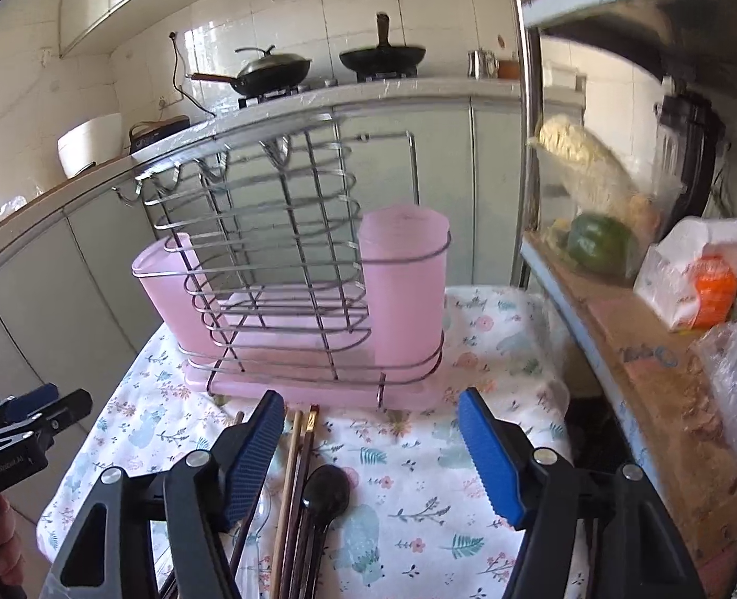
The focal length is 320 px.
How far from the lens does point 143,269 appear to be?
0.778 ft

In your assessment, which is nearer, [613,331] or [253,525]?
[253,525]

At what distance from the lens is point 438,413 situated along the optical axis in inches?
10.77

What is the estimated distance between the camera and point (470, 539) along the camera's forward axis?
0.171 m

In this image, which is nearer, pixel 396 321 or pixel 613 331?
pixel 396 321

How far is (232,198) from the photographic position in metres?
0.964

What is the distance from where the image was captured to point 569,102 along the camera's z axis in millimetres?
697

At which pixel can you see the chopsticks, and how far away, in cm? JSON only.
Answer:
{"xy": [288, 485], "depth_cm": 22.1}

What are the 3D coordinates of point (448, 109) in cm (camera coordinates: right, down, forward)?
(22.4, -54.1, 78.3)

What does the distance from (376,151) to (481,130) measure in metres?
0.316

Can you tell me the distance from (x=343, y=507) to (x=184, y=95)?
1790 mm

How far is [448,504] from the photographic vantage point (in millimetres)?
200

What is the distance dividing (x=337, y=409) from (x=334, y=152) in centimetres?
81.3

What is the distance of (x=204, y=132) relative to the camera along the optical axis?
831mm

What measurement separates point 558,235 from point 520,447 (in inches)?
16.42

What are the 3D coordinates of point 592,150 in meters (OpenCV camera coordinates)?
(0.309, -0.212, 0.333)

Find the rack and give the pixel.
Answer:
(297, 292)

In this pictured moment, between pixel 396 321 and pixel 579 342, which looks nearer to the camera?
pixel 396 321

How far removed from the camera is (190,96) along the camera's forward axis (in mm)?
1194
